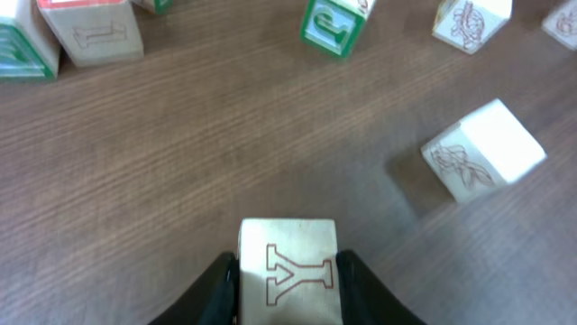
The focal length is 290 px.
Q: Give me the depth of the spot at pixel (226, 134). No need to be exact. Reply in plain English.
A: Its depth is about 5 inches.
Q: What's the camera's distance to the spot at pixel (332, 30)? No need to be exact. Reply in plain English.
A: It's roughly 6 inches from the lens.
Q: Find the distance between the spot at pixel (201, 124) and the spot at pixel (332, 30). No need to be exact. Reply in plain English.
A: Best guess: 3 inches.
